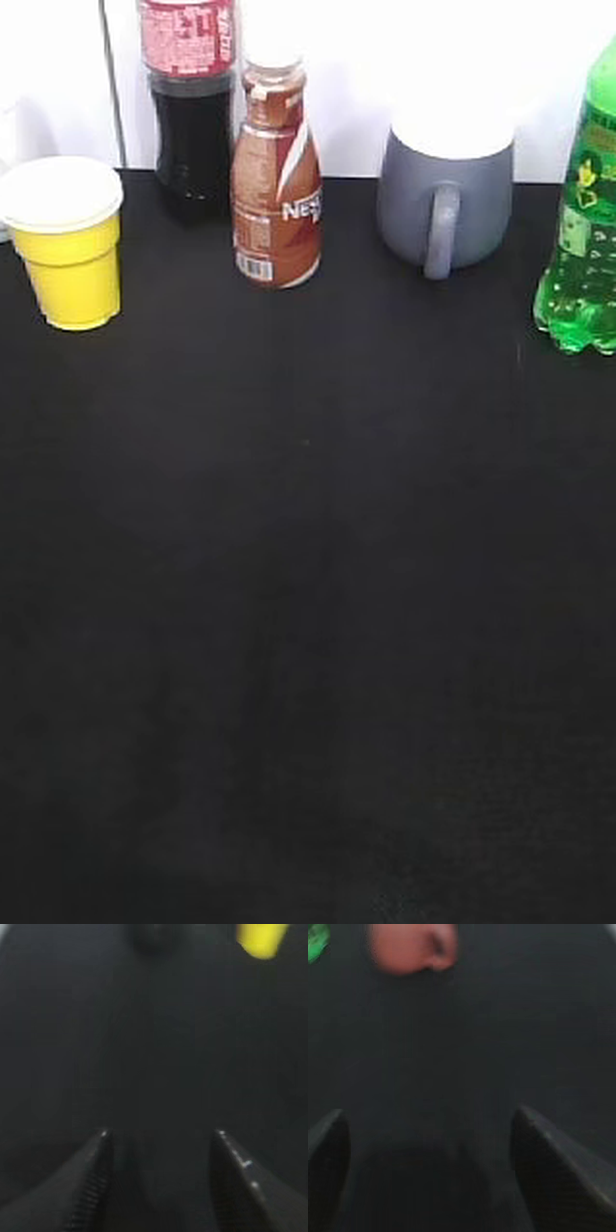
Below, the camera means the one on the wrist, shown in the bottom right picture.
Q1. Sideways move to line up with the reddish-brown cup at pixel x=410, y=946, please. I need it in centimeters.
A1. My estimate is 1.5 centimeters left.

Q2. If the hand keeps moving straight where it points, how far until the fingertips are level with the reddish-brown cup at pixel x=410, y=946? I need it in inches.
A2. 8.7 inches forward.

